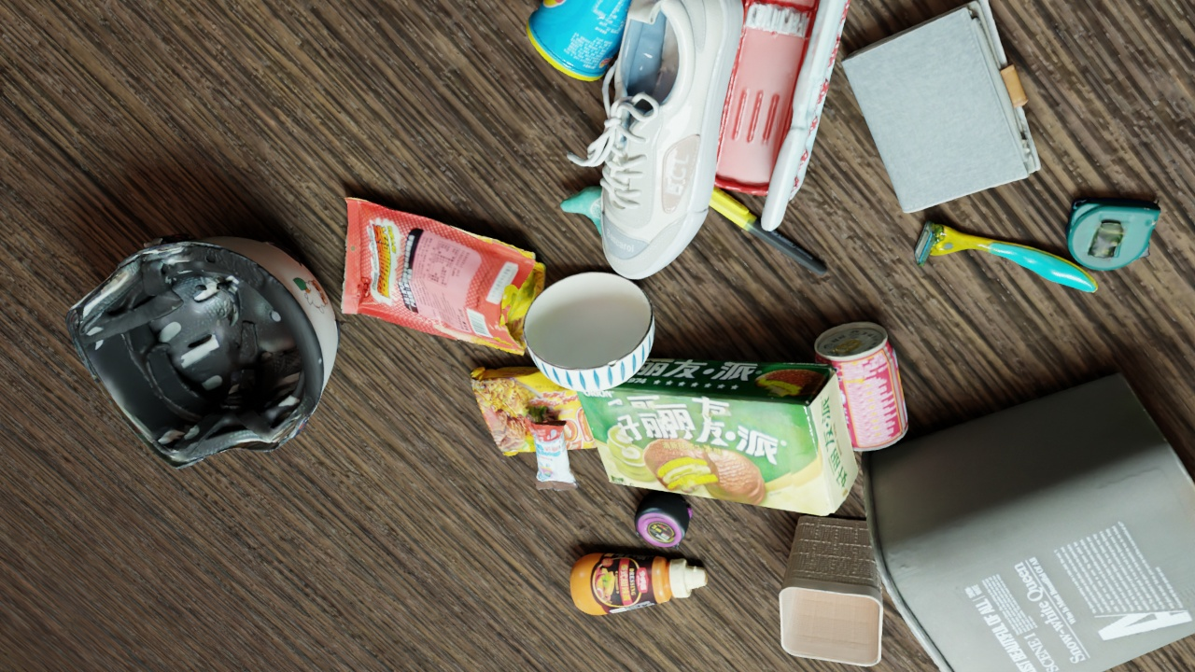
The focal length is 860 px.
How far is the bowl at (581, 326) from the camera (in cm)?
77.4
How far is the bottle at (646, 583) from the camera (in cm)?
94.3
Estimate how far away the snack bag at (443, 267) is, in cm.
82.3
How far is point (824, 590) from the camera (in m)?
0.779
